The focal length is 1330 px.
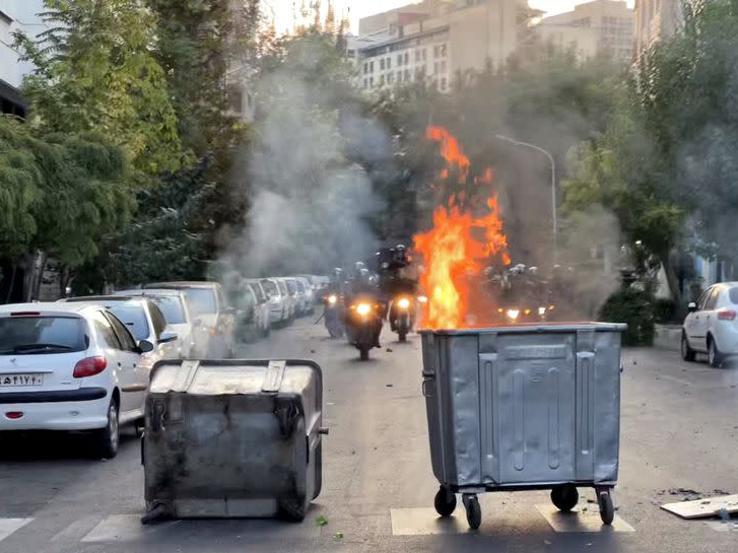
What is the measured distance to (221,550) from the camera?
8.15 meters

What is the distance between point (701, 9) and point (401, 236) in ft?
31.7

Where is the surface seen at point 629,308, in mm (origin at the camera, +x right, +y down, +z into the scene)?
(5731, 714, 29077)

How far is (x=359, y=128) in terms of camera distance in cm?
4378

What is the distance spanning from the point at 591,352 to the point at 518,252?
61.4ft

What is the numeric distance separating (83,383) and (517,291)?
18.1 m

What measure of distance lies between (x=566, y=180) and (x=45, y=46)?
1258 cm

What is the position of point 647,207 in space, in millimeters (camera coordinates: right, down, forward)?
(7858, -1950, 37393)

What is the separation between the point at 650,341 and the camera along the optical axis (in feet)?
96.5

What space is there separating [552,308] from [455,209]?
11452 mm

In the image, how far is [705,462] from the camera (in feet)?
37.6

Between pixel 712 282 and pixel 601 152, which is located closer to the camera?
pixel 601 152

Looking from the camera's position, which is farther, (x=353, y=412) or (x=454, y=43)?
(x=454, y=43)

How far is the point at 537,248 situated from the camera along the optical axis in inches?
1110

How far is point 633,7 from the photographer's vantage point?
142 feet

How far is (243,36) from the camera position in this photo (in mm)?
38834

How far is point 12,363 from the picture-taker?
12003 millimetres

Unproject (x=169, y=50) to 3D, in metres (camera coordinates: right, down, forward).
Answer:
(-4.99, -5.65, 33.12)

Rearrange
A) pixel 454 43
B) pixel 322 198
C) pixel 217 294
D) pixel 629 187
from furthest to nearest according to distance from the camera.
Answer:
pixel 322 198, pixel 629 187, pixel 217 294, pixel 454 43

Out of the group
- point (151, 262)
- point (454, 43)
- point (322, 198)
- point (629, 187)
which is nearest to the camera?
point (454, 43)

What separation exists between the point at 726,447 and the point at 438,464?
447 cm

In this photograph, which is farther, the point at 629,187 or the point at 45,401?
the point at 629,187

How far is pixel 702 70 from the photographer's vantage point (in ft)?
91.1
